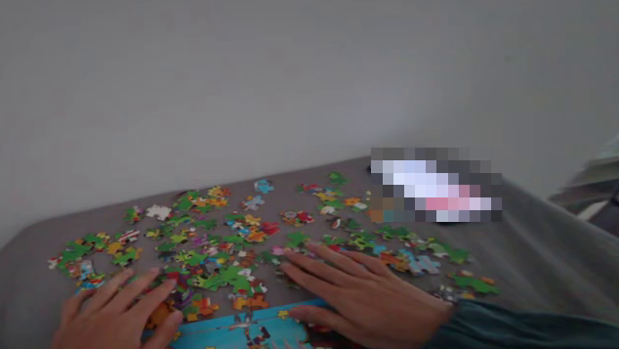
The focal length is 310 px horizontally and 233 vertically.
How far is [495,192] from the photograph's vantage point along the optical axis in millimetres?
490

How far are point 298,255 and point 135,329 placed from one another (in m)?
0.20

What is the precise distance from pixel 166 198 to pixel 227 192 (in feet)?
0.31

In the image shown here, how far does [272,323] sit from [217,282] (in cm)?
8.0

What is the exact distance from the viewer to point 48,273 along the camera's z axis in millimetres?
280

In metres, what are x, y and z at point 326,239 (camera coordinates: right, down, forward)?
(0.020, 0.105, 0.400)

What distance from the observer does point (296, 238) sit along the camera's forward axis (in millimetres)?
394

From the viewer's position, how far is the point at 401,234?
1.377ft

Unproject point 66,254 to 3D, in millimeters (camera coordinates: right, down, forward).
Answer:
(-299, 130, 312)

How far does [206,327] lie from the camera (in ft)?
0.87

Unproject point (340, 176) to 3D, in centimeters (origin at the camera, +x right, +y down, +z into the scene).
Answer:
(4.1, 0.5, 52.7)

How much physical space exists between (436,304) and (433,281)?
0.300ft

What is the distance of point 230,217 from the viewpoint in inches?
16.46

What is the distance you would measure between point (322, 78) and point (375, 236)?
0.95 meters

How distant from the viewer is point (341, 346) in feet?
0.91

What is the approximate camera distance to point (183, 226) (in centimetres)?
39.1

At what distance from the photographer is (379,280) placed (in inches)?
11.94
